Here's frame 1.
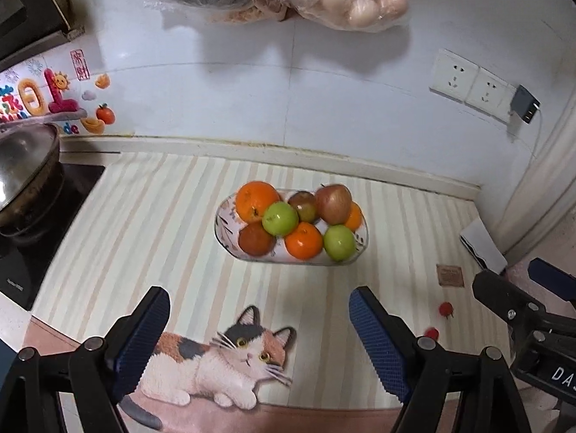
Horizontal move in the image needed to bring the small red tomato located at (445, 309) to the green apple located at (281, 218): left.
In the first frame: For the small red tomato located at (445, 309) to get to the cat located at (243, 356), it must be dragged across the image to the left.
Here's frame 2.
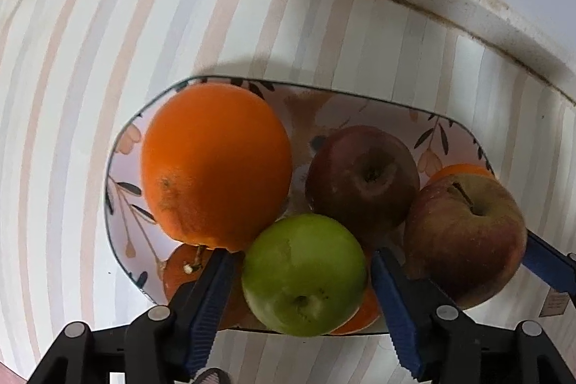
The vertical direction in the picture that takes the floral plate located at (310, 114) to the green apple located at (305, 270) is down.
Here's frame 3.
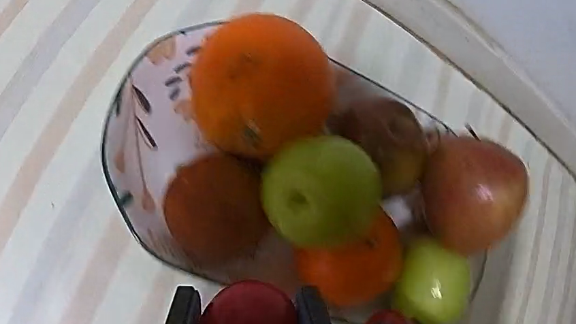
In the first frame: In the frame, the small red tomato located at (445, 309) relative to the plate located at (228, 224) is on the right.
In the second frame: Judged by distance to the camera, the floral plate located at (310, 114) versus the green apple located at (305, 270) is farther.
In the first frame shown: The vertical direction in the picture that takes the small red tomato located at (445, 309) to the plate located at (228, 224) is up.
